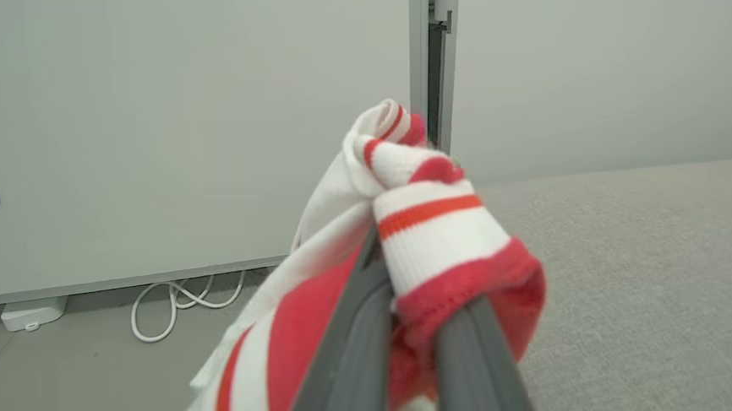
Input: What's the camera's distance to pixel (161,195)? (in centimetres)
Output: ~72.5 centimetres
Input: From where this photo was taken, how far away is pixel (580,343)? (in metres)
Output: ~0.253 metres
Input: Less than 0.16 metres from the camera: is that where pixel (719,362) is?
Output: no
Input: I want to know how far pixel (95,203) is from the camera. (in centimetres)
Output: ~71.9 centimetres
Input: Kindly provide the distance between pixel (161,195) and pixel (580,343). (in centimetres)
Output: ~67.8 centimetres
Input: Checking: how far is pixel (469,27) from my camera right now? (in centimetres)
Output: ~63.2 centimetres
